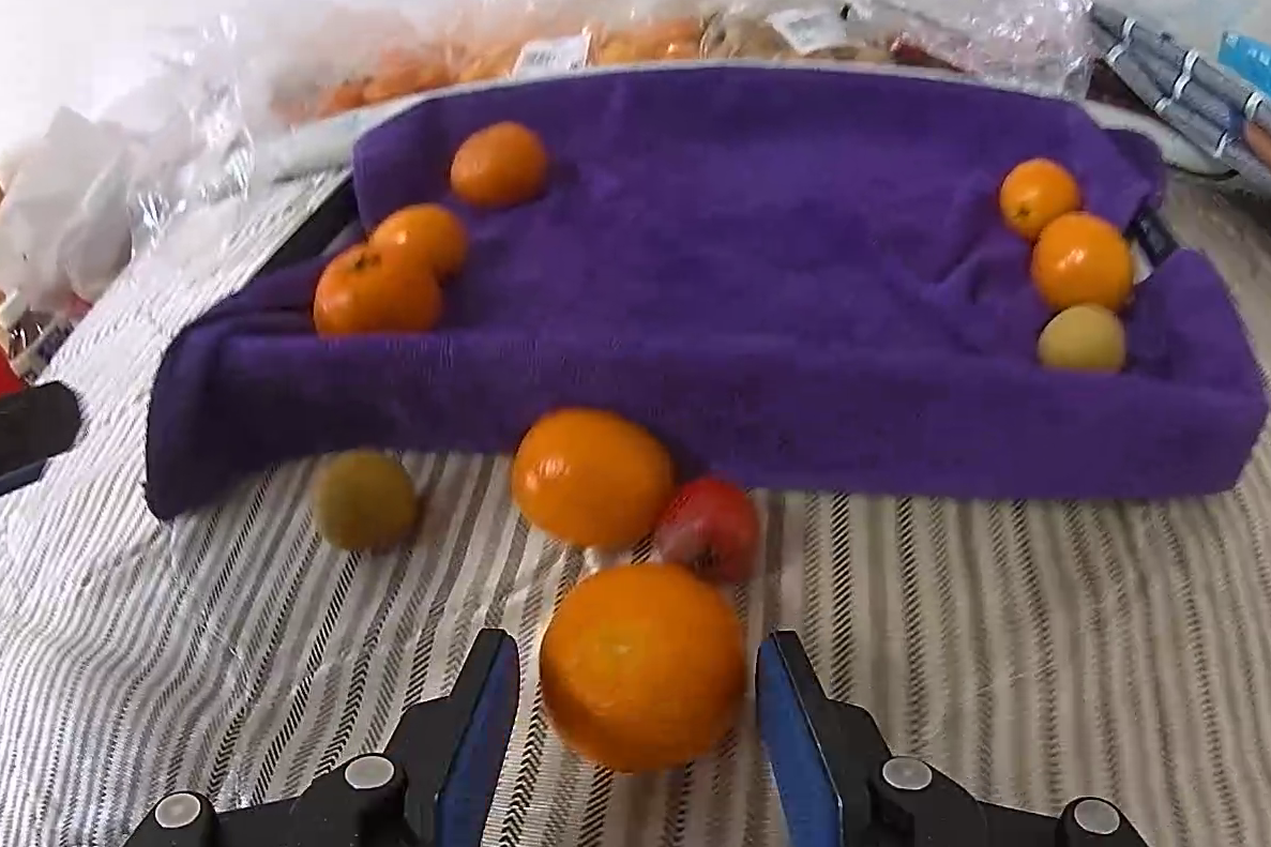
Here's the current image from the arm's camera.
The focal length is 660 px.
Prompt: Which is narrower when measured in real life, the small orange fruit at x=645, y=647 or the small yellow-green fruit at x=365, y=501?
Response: the small yellow-green fruit

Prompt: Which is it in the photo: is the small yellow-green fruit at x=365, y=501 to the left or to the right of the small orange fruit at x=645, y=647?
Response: left

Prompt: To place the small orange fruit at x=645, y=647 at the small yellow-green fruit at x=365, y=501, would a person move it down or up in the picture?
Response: up

